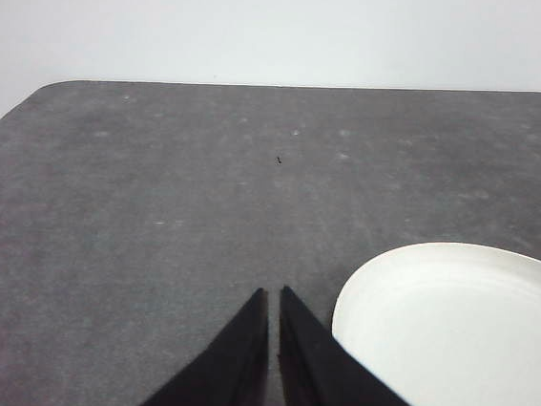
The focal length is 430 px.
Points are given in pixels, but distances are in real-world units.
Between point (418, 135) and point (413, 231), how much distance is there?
0.23m

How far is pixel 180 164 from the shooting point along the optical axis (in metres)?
0.47

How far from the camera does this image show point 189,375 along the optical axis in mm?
79

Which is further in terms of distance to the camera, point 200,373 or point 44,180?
point 44,180

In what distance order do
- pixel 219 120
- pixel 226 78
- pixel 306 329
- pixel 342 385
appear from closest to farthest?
pixel 342 385 < pixel 306 329 < pixel 219 120 < pixel 226 78

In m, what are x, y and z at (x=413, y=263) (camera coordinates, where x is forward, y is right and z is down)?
(0.319, 0.105, 0.044)

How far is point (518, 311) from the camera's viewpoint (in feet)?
0.98

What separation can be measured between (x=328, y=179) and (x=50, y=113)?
388 millimetres

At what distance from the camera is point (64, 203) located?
0.40 metres

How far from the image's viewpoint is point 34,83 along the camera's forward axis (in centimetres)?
68.6

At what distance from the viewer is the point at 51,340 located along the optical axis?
266 mm

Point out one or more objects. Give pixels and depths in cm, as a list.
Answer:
- white plate [459, 334]: 28.2 cm

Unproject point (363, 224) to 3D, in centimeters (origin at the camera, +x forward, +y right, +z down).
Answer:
(38.7, 8.3, 1.9)

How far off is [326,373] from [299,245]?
27.8 centimetres

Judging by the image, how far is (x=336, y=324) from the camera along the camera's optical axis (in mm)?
255

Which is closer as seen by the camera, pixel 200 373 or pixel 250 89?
pixel 200 373

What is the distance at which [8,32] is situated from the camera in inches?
25.30

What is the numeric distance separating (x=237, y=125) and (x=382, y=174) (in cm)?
20.7
